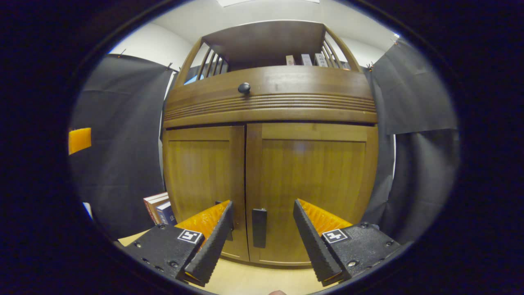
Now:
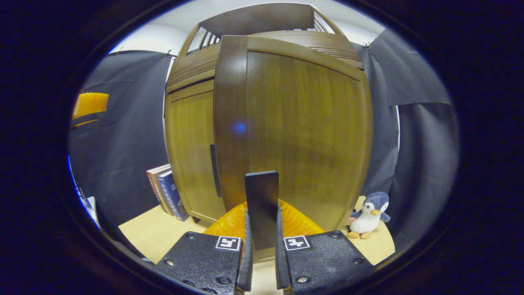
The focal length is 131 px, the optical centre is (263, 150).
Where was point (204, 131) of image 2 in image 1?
[206, 182]
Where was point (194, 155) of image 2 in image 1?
[196, 200]
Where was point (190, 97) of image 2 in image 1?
[190, 141]
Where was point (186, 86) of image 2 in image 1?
[185, 126]
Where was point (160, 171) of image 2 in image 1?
[158, 201]
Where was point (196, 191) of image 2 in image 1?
hidden
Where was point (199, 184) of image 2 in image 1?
hidden
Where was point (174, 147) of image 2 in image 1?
[174, 188]
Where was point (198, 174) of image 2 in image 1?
hidden
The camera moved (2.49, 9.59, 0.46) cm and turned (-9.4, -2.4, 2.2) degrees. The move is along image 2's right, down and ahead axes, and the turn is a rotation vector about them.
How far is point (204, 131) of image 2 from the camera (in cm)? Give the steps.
Match in image 1: (206, 182)
Lens distortion: too large to triangulate
Estimated depth ≈ 30.3 cm
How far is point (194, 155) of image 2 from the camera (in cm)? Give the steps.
Match in image 1: (196, 200)
Lens distortion: too large to triangulate
Estimated depth ≈ 33.0 cm
